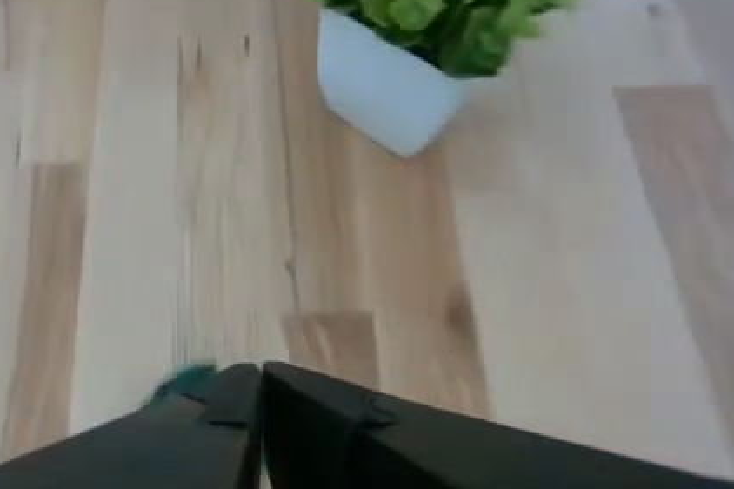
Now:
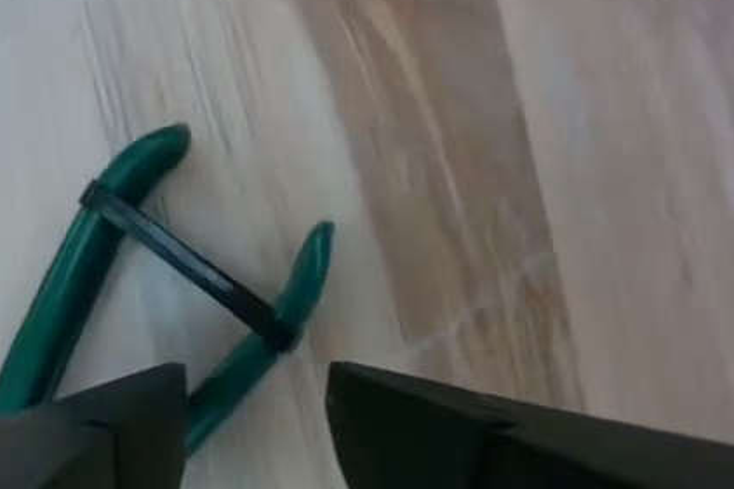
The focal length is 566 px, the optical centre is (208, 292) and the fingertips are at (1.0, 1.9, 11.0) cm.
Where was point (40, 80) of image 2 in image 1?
[145, 326]
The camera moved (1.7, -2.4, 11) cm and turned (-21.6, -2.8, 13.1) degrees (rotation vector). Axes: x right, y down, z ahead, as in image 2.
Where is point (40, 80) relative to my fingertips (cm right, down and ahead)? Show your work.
In image 1: (145, 326)
Lens distortion: small
Without the rotation = (145, 326) rotated by (21.6, 2.8, -13.1) degrees = (155, 120)
Parallax in x = 155 - 40 = 115 px
Pixels from centre = 155 - 208 = -53 px
Depth = (focal length * move right - pixels from centre * move ahead) / parallax = (566 * 1.7 - (-53) * 11) / 115 = (962.2 - (-583)) / 115 = 1545.2 / 115 = 13.4 cm
Right of the camera = (x - centre x) * depth / focal length = (40 - 208) * 13.4 / 566 = -4.0 cm
Down from the camera = (y - centre y) * depth / focal length = (80 - 292) * 13.4 / 566 = -5.0 cm
From the fingertips = (right, down, depth) - fingertips = (-4.0, -5.0, 13.4) - (1.0, 1.9, 11.0) = (-5.0, -6.9, 2.4) cm
If I closed now, would that point be between the fingertips? no
